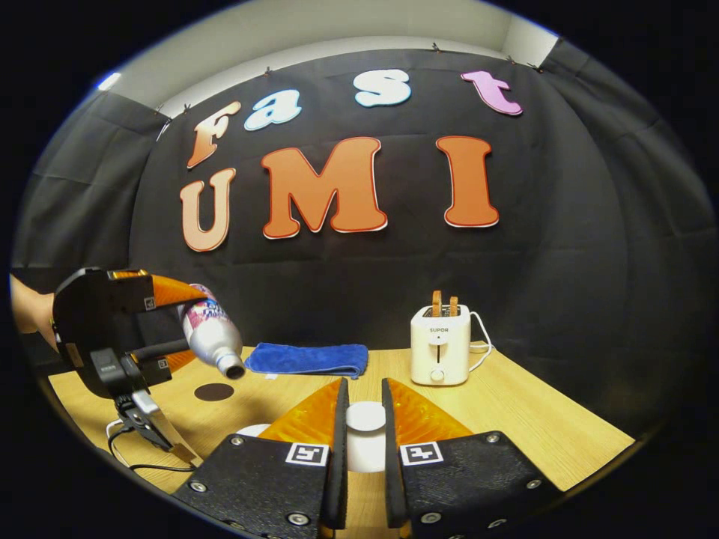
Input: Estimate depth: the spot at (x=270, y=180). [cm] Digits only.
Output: 64.2
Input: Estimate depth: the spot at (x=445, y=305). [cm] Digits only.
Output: 56.2
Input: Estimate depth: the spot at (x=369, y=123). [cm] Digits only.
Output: 58.1
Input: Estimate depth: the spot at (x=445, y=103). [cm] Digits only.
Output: 52.5
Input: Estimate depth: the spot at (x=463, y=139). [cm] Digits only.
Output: 53.0
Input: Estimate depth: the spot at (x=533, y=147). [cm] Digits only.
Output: 47.8
